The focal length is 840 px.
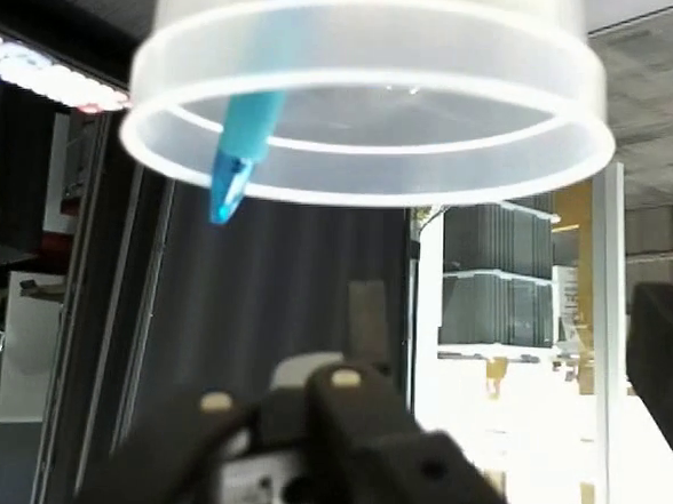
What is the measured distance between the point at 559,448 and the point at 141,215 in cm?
297.7

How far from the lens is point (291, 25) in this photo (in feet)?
0.45

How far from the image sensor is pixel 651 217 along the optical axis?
461.9cm

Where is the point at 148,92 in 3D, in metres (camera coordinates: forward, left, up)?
(0.154, 0.034, 0.029)

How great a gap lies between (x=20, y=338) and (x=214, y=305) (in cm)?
147.0

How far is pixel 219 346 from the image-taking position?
6.799ft

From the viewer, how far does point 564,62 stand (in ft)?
0.47

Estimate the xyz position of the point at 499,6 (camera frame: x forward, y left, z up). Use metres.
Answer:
(0.140, -0.027, 0.041)

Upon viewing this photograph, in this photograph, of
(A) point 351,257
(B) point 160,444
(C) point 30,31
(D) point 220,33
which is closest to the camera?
(B) point 160,444

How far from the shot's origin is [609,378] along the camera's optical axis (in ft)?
13.44

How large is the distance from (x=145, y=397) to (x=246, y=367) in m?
0.30

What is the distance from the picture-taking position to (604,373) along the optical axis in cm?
409.7

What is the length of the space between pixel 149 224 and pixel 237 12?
6.249 feet

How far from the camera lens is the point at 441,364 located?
4078 millimetres

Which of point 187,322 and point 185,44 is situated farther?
point 187,322

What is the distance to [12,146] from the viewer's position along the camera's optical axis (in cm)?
242.8

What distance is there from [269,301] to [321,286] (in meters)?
0.21

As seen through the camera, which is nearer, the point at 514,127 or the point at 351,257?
the point at 514,127

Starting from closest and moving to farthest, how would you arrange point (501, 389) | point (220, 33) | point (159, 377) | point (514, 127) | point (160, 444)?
point (160, 444) → point (220, 33) → point (514, 127) → point (159, 377) → point (501, 389)

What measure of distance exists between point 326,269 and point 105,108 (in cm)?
193.0

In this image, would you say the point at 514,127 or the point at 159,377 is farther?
the point at 159,377

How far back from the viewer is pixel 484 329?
3831mm

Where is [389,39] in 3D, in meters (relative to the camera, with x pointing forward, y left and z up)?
(0.133, -0.009, 0.034)
